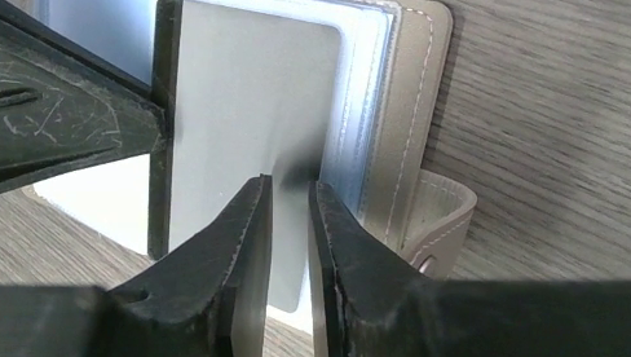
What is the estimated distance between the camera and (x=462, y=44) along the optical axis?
0.131 meters

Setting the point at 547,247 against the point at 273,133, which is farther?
the point at 273,133

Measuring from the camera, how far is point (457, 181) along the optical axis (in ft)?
0.459

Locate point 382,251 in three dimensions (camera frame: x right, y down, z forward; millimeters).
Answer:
(11, 12, 97)

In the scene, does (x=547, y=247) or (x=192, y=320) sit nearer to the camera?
(x=192, y=320)

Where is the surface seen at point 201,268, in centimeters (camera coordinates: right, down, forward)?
(-1.8, 1.4, 8.8)

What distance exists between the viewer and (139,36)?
0.561ft

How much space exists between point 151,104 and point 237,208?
0.188 ft

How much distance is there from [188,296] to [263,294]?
0.081m

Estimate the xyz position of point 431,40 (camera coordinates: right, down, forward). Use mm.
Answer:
(27, -32, 130)

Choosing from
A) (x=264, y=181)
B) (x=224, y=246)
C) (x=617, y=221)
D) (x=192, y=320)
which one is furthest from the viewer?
(x=264, y=181)

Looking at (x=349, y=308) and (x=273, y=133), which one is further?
(x=273, y=133)

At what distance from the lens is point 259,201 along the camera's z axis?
13.1 cm

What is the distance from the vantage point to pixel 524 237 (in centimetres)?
13.5

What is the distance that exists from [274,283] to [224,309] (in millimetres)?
94

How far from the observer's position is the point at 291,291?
169mm

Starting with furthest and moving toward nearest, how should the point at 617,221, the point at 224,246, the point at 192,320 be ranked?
the point at 617,221, the point at 224,246, the point at 192,320

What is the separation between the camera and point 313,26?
14.2 centimetres

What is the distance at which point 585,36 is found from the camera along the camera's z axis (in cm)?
11.7

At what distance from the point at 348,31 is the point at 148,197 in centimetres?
8.8

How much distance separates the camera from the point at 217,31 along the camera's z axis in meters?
0.154

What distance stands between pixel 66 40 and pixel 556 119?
0.428 feet

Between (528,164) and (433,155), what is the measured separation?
0.074ft
